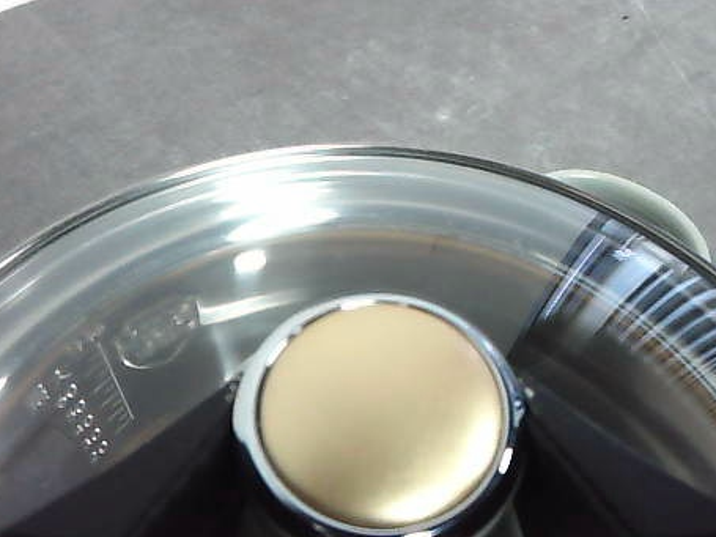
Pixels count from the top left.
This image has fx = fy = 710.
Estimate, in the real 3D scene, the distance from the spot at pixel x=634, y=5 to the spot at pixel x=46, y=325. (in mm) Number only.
505
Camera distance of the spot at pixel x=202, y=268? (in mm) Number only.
187
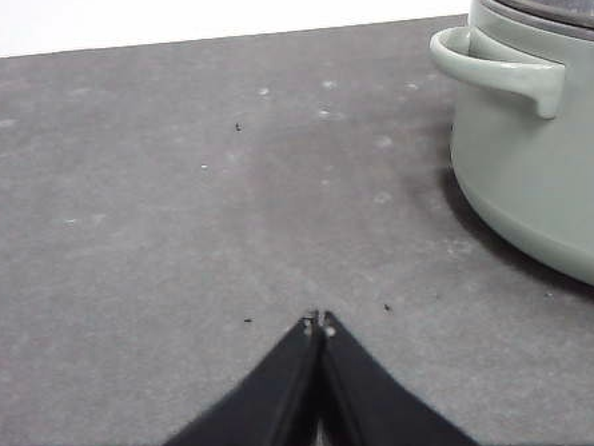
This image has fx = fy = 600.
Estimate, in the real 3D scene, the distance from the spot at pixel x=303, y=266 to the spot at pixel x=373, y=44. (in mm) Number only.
418
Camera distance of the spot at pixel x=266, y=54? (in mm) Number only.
693
